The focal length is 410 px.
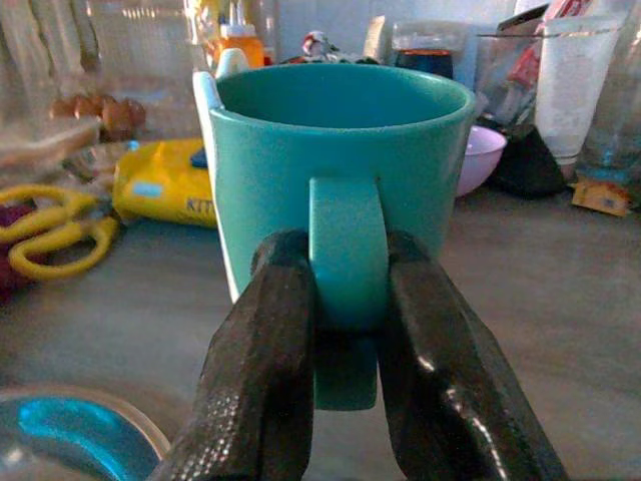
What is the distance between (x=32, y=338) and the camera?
23.9 cm

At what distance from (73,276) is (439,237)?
0.911 ft

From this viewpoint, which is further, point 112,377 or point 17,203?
point 17,203

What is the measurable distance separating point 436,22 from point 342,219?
51.6 cm

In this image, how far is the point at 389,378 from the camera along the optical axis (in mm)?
71

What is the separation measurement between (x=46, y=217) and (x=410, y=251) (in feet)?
1.011

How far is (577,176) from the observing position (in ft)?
1.470

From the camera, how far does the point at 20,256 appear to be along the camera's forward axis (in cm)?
27.2

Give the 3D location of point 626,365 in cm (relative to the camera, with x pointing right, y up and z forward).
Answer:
(17.4, -7.4, 23.0)

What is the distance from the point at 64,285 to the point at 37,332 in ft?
0.160

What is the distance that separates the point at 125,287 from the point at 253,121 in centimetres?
24.0

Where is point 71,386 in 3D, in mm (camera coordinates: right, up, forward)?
(-127, -77, 206)

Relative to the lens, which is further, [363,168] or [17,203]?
[17,203]

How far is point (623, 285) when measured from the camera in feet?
0.994

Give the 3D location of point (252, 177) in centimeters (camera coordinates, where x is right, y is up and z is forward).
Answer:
(-1.6, 1.4, 9.7)

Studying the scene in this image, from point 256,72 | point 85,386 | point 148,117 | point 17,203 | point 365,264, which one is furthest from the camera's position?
point 148,117

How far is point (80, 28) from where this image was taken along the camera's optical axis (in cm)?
64.4

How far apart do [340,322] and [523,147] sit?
45.0cm

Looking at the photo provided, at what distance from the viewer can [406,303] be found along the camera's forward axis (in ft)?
0.215

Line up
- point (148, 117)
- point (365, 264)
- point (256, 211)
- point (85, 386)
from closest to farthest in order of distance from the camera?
1. point (365, 264)
2. point (256, 211)
3. point (85, 386)
4. point (148, 117)

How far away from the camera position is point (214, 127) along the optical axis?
10.0 centimetres

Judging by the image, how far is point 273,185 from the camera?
0.311ft

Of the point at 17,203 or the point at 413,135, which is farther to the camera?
the point at 17,203
